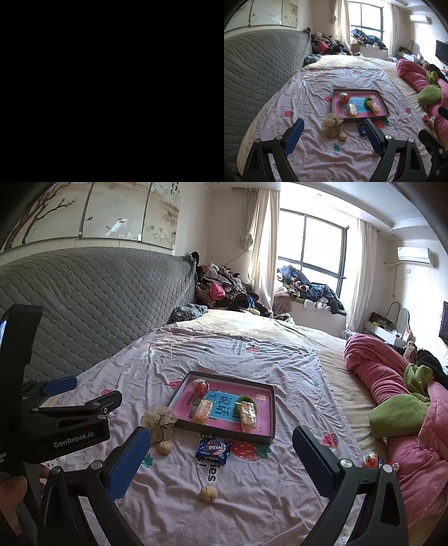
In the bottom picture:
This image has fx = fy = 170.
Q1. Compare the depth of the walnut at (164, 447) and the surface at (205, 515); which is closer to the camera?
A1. The surface at (205, 515).

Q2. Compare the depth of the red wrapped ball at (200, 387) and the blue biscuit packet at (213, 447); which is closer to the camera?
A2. The blue biscuit packet.

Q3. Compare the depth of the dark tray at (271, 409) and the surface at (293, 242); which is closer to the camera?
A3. The dark tray at (271, 409).

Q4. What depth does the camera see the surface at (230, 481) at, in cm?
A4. Approx. 31.5 cm.

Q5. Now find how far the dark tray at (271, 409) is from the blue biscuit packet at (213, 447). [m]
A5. Approx. 0.227 m.

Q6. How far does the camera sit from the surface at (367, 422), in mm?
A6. Approx. 479 mm.

